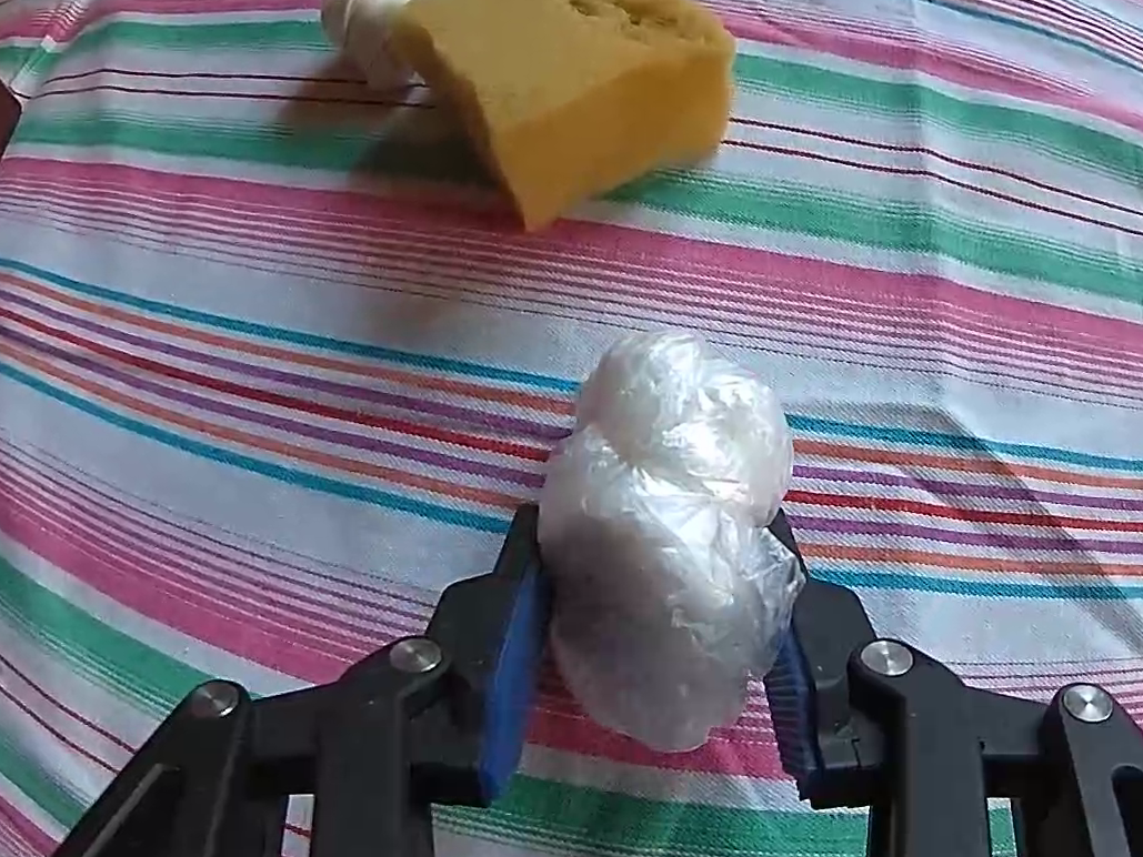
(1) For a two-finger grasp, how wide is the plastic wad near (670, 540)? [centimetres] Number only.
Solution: 3.4
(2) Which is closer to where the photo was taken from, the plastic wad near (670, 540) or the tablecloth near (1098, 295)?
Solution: plastic wad
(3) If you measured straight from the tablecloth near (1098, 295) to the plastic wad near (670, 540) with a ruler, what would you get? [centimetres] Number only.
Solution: 13.3
